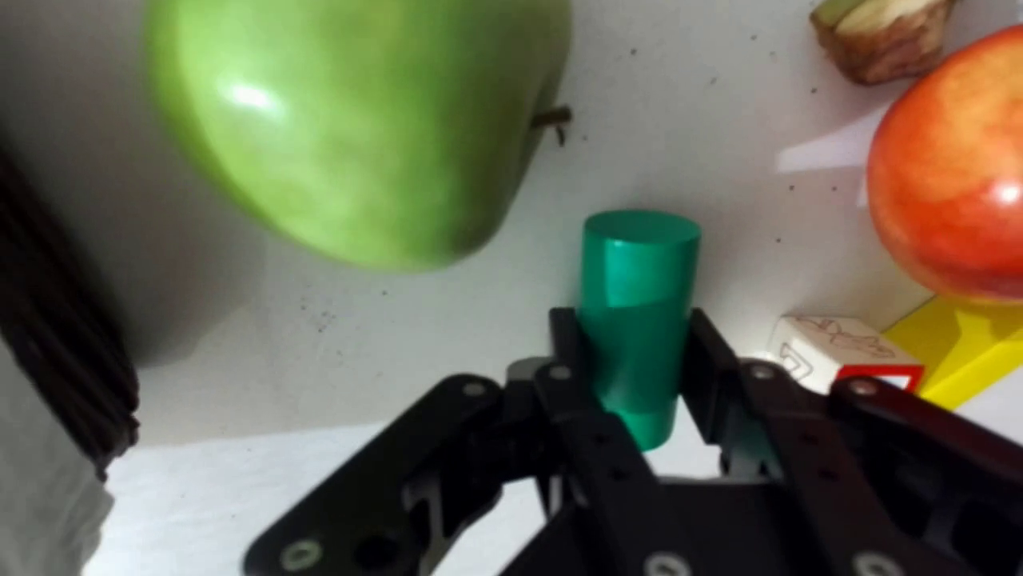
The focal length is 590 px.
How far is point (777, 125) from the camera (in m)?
0.16
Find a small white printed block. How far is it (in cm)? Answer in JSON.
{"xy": [839, 352], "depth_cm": 17.6}
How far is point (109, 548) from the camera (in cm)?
18.8
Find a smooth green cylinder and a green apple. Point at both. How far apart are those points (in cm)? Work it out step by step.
Smooth green cylinder: at (638, 272), depth ≈ 14.0 cm
Green apple: at (359, 119), depth ≈ 9.8 cm
Offset in the image plane ≈ 6.0 cm
Depth offset = 14.0 - 9.8 = 4.2 cm
Distance = √(offset in the image plane² + depth offset²) = √(6.0² + 4.2²) = 7.3 cm
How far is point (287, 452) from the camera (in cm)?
18.3
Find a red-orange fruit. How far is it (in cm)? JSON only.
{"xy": [951, 176], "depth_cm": 13.0}
